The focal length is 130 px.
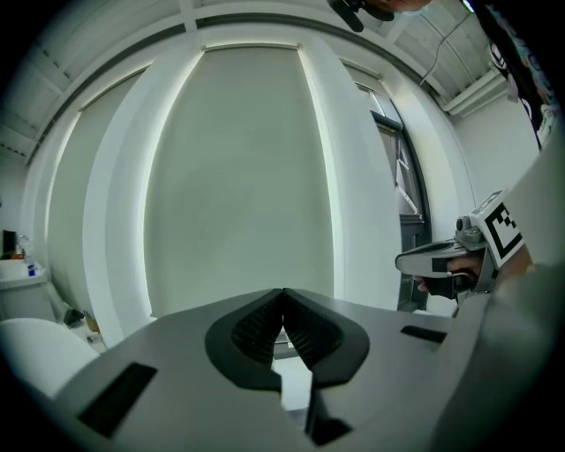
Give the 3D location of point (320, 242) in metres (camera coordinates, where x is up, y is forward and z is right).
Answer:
(-0.075, 0.531, 0.152)

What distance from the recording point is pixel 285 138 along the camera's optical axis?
0.534 m

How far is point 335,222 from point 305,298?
19.22 inches

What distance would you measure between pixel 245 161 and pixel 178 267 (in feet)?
1.680

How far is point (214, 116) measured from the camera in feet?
1.619

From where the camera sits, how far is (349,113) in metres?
0.393

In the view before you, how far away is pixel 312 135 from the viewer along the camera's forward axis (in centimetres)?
55.3

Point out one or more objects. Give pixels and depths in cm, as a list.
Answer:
- pale blind (239, 177): 49.8 cm

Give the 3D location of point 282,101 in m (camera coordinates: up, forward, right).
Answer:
(0.634, 0.546, -0.005)

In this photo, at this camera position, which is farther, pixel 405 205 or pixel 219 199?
pixel 405 205

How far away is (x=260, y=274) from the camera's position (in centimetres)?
49.3

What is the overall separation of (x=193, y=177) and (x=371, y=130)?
71.0cm

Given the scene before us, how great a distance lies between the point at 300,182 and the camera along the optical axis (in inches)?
20.90

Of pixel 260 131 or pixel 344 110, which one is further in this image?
pixel 260 131

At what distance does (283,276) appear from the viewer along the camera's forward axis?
506 millimetres

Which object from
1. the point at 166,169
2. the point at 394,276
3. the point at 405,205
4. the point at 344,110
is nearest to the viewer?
the point at 394,276

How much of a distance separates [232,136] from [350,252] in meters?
0.684

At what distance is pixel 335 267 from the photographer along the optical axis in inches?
20.54
